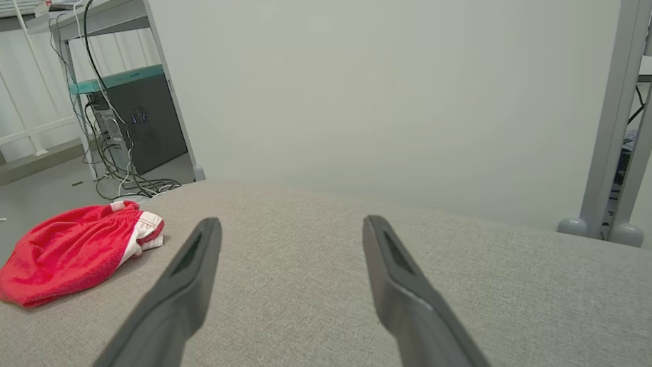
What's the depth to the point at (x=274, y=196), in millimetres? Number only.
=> 524
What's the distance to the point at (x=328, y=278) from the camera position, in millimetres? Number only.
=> 318
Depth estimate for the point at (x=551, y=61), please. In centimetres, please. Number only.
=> 54.0
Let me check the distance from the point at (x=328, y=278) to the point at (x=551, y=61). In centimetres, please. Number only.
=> 46.8
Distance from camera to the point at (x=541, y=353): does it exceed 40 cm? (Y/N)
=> N
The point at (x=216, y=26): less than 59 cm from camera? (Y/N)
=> N
